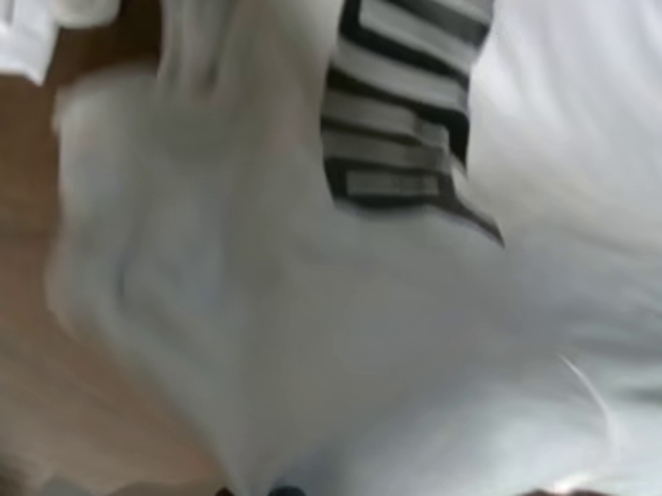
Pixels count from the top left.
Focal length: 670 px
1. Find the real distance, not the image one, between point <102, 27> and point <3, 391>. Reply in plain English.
The straight-line distance between point <102, 27> and point <3, 391> is 17.8 cm.
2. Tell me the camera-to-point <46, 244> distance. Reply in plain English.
Point <46, 244> has a depth from the camera of 30.5 cm.
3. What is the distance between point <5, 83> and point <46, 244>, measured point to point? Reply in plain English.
distance from point <5, 83> to point <46, 244> is roughly 7.6 cm
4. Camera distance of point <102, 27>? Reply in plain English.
The camera sees point <102, 27> at a depth of 31.4 cm.
